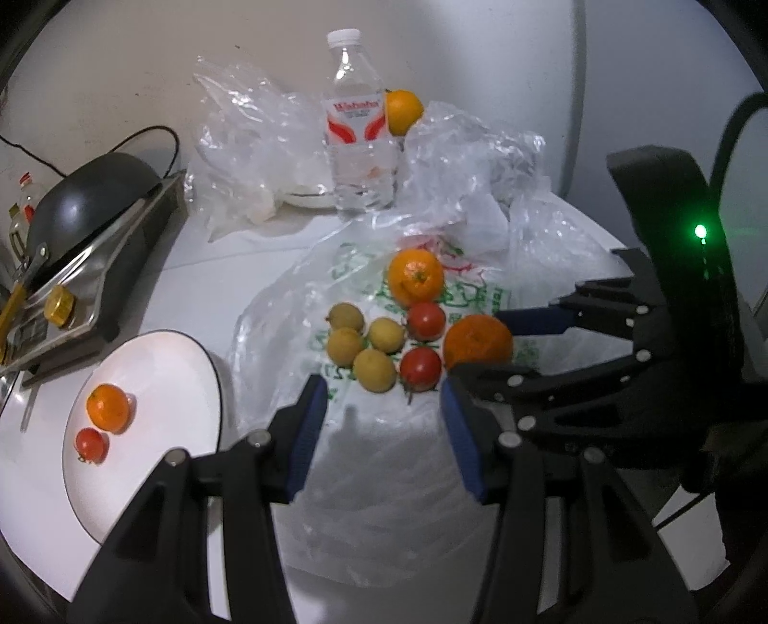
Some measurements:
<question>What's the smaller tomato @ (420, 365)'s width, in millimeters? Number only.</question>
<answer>26</answer>
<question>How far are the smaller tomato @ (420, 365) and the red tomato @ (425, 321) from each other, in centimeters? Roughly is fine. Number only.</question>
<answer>4</answer>
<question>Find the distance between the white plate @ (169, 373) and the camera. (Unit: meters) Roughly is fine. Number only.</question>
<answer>0.18</answer>
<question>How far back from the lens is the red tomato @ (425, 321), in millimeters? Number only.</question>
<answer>199</answer>
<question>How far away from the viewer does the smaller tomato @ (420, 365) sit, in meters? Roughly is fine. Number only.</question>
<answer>0.17</answer>
